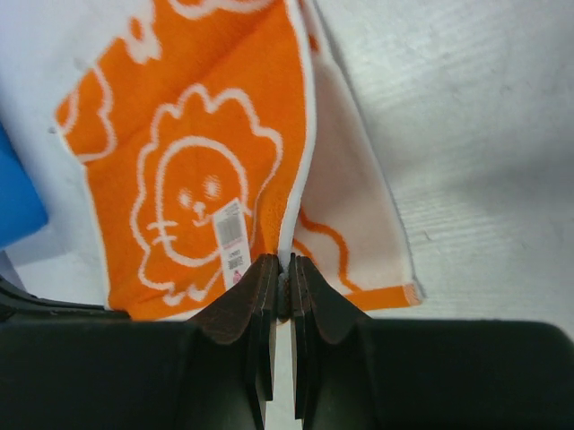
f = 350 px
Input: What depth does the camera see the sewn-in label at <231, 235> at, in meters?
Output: Approx. 0.237m.
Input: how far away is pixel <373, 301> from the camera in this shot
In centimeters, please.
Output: Approx. 23.2cm.
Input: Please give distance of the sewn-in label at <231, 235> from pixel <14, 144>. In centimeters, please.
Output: Approx. 41.4cm.
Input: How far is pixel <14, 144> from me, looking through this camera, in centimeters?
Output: Approx. 46.7cm.
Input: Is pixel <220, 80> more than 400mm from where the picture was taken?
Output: No.
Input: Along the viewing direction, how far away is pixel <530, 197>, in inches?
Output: Approx. 6.4in.
